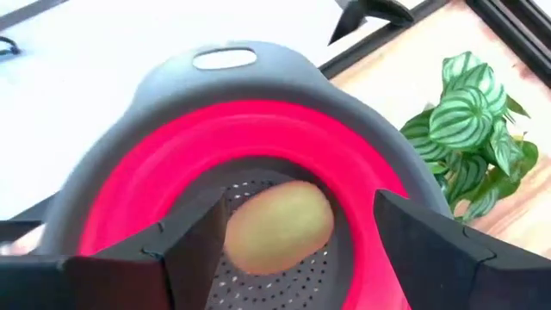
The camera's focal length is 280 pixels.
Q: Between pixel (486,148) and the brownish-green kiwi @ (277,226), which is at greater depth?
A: pixel (486,148)
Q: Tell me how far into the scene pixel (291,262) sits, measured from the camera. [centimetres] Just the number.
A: 16.7
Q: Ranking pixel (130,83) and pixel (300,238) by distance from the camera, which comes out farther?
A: pixel (130,83)
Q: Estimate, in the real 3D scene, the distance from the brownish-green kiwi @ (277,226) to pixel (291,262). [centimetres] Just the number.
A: 2.4
